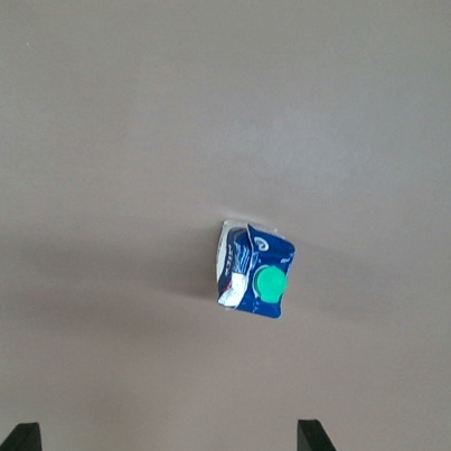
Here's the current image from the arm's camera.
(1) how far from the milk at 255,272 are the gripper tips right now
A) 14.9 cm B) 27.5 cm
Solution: B)
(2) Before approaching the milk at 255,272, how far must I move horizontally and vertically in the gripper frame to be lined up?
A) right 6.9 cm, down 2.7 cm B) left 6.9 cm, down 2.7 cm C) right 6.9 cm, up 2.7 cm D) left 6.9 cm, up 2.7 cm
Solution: C)
